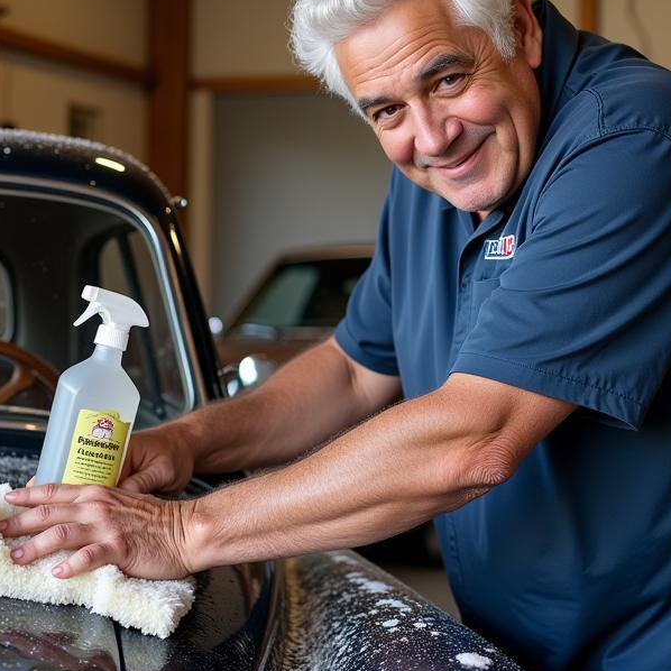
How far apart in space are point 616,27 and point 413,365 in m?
9.00

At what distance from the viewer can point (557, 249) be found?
1.55 metres

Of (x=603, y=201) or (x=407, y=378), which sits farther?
(x=407, y=378)

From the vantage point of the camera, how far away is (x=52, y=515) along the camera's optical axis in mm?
1660

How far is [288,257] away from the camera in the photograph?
23.2 feet

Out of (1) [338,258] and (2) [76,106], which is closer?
(1) [338,258]

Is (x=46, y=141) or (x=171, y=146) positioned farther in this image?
(x=171, y=146)

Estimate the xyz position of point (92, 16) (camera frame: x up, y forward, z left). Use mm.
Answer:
(2394, 10612, 1822)

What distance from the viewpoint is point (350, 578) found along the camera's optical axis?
6.84ft

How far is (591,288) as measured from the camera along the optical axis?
60.3 inches

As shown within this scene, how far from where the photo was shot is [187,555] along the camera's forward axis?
1649 millimetres

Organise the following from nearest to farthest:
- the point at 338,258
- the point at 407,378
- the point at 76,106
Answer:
the point at 407,378, the point at 338,258, the point at 76,106

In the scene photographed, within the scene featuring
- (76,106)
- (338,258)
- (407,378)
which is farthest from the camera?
(76,106)

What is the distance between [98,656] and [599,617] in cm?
62

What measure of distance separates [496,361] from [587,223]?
0.59 ft

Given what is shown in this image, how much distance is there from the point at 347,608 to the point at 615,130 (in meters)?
0.74

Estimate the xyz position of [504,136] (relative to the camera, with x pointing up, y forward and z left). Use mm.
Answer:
(249, 1774, -212)

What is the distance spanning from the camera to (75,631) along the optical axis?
1.56 m

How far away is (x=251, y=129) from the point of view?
38.0 feet

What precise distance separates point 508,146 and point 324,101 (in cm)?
964

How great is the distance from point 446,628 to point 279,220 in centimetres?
997

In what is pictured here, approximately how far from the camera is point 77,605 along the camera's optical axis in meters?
1.64

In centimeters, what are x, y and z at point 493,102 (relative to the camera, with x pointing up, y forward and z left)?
(29, 175, -19)
